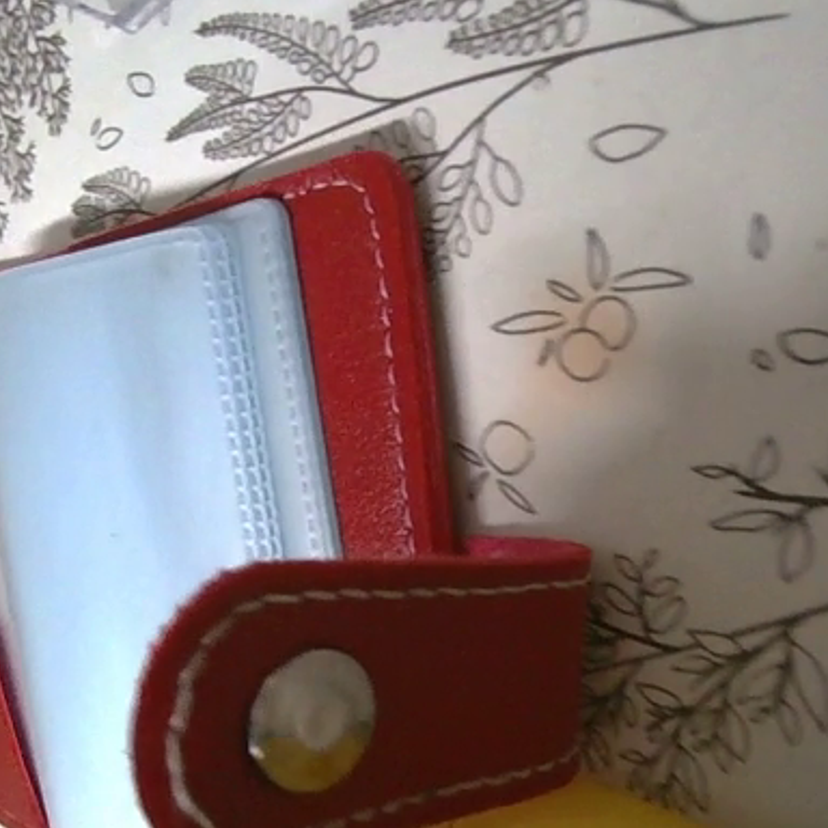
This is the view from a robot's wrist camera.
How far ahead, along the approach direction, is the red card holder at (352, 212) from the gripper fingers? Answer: 19 millimeters in the pointing direction.
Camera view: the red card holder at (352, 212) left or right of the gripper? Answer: Left, no doubt.
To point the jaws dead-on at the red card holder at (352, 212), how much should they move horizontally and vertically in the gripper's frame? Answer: You'd move 10 millimeters to the left and 58 millimeters up.
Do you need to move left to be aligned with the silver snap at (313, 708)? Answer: Yep.
